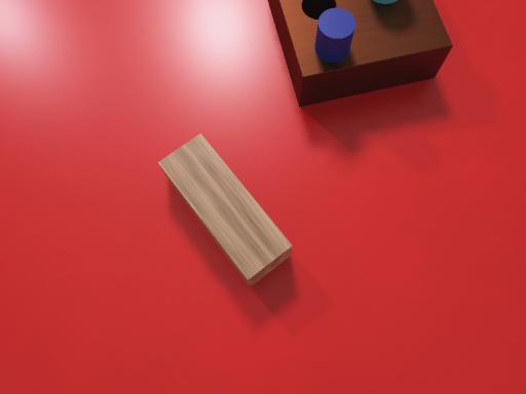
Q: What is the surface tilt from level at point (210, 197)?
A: 0 degrees
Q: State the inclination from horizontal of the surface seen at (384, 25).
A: 0 degrees
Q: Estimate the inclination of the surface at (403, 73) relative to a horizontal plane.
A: 90 degrees
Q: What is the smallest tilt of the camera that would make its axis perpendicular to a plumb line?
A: 71 degrees
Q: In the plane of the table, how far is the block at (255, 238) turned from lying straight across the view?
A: 52 degrees
